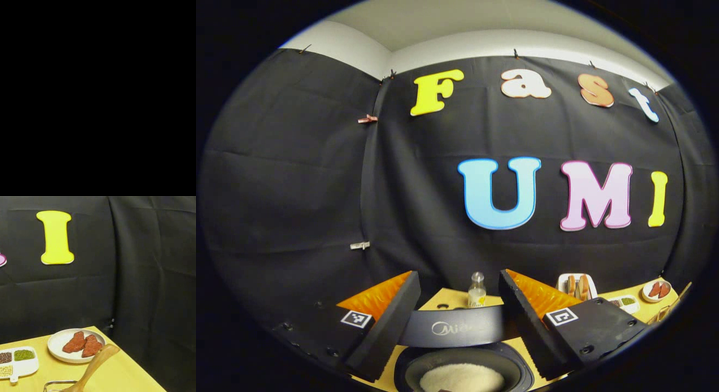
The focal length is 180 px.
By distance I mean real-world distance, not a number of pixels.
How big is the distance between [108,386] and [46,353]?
0.256 metres

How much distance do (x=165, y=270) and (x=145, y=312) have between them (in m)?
0.277

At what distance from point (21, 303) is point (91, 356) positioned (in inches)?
16.40

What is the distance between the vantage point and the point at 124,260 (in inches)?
39.70

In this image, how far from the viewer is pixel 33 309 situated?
75.8cm

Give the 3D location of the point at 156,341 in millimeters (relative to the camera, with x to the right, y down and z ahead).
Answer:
(329, 254, 883)

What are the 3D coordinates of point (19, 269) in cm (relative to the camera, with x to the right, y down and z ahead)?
(-32.1, -12.8, 69.1)

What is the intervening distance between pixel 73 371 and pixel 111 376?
0.115m

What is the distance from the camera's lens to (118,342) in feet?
3.470

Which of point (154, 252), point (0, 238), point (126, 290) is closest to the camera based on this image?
point (0, 238)

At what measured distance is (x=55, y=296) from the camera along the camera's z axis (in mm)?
828

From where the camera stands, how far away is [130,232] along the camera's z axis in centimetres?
95.2

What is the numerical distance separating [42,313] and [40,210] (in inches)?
22.69

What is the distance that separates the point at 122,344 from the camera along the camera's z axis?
3.406ft

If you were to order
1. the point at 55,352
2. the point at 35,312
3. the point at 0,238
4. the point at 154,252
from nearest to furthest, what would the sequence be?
the point at 55,352 → the point at 0,238 → the point at 35,312 → the point at 154,252

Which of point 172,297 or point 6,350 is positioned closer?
point 6,350

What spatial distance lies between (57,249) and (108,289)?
0.400m

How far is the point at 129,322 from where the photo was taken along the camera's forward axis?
1.007 m

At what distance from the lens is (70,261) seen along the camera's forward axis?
0.863 metres

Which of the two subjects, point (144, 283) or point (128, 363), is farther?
point (144, 283)

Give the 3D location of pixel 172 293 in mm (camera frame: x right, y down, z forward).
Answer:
(377, -25, 825)

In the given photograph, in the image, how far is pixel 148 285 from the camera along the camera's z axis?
91.8 centimetres

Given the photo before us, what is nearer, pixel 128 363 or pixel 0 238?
pixel 128 363
